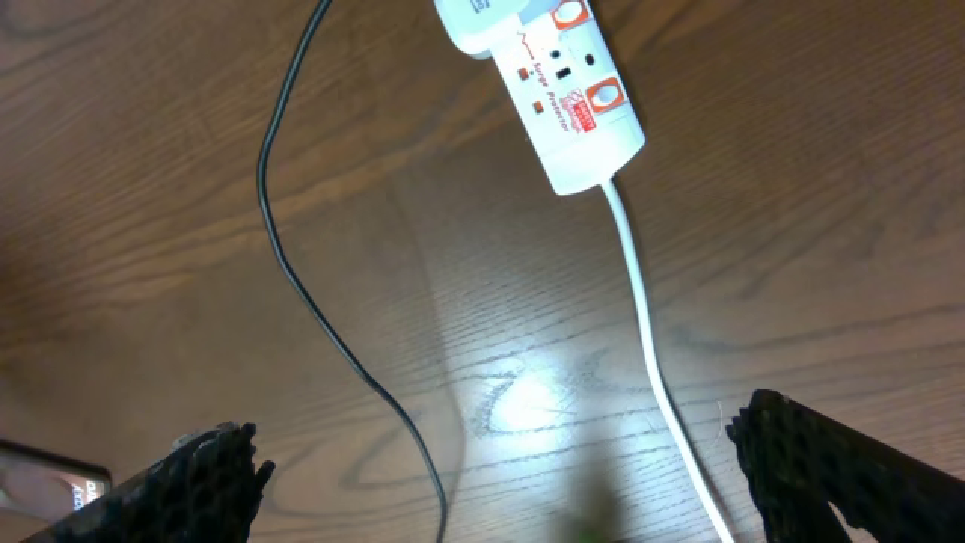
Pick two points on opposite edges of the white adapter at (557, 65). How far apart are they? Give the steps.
Actual span: about 6.5 cm
Endpoints: (512, 97), (601, 36)
Span in pixels = sqrt((601 - 512)^2 + (97 - 36)^2) = 108 px
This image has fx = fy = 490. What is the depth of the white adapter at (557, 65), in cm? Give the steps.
Distance = focal length * actual span / span in pixels = 490 * 6.5 / 108 = 29.5 cm
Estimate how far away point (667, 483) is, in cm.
38.4
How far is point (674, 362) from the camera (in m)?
0.361
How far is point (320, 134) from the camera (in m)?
0.369
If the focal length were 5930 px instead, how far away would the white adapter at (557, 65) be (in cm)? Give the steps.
Distance = focal length * actual span / span in pixels = 5930 * 6.5 / 108 = 356.9 cm
